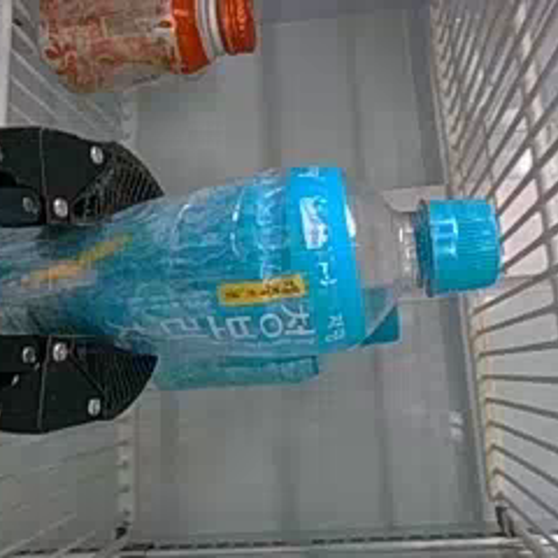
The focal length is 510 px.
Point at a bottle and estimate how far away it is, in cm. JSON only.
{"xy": [119, 43], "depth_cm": 30.3}
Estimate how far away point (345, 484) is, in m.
0.40
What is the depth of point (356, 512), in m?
0.40
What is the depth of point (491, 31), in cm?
29.7
